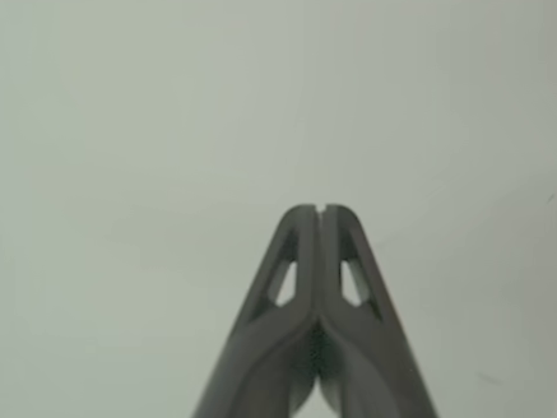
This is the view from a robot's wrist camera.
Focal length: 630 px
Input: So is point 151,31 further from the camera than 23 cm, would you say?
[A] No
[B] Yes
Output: [B] Yes
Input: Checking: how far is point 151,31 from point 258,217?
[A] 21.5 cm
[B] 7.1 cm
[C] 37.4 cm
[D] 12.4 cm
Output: [A] 21.5 cm
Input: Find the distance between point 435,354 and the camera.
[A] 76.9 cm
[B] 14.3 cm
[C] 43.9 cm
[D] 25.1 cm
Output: [A] 76.9 cm
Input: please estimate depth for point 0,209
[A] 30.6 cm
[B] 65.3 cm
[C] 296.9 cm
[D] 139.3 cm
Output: [B] 65.3 cm
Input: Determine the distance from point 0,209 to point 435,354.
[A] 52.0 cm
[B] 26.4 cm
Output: [A] 52.0 cm
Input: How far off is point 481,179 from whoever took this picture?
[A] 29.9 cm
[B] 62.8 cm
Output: [B] 62.8 cm
